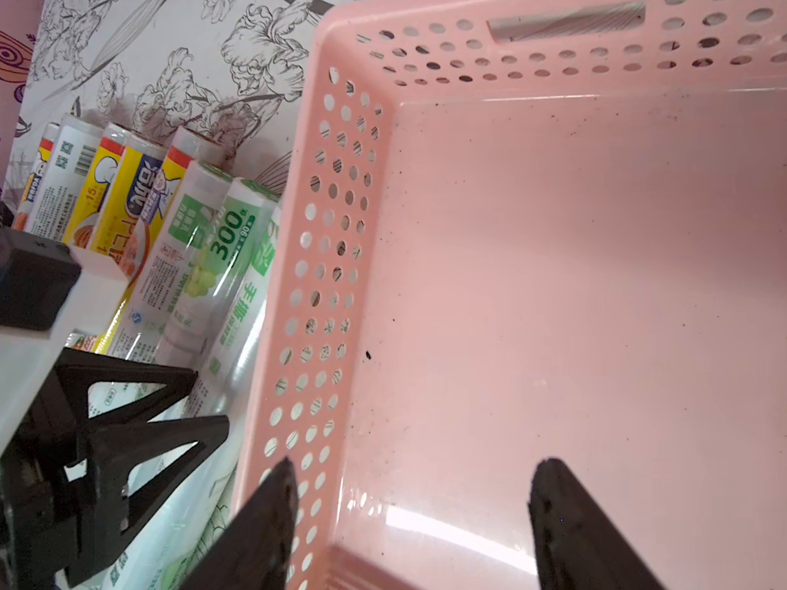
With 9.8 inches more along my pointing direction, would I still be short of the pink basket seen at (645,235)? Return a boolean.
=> False
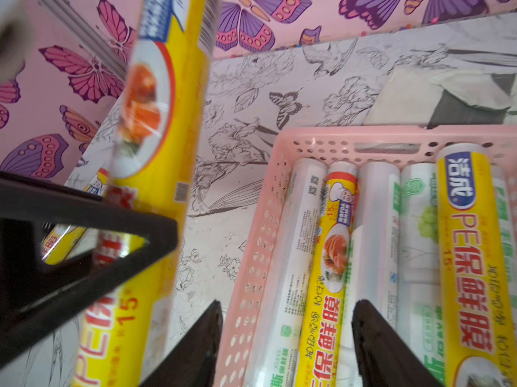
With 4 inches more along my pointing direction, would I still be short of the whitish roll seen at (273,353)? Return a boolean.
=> False
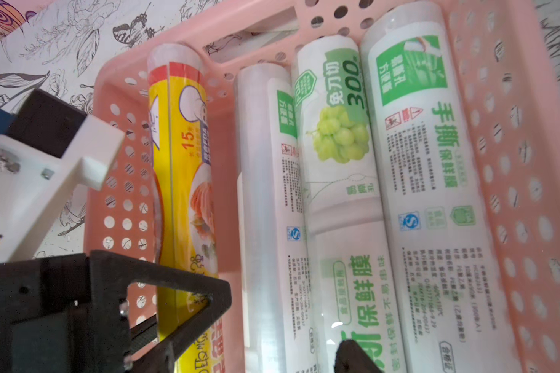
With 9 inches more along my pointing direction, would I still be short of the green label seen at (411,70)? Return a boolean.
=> False
